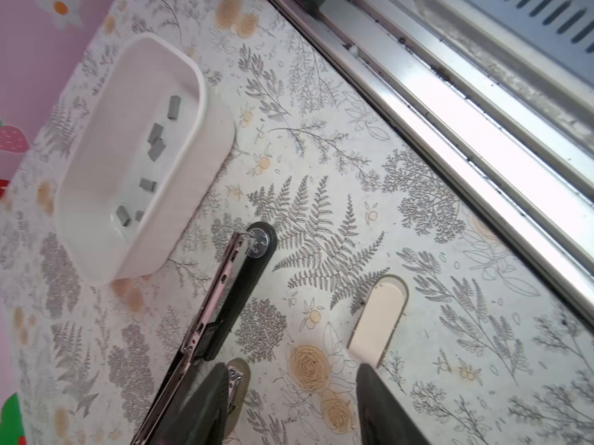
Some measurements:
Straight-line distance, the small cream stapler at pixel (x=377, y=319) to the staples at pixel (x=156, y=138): 0.34 m.
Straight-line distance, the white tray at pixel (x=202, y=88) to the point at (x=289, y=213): 0.13 m.
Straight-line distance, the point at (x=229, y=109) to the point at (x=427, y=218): 0.24 m.
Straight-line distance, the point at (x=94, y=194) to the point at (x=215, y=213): 0.19 m.
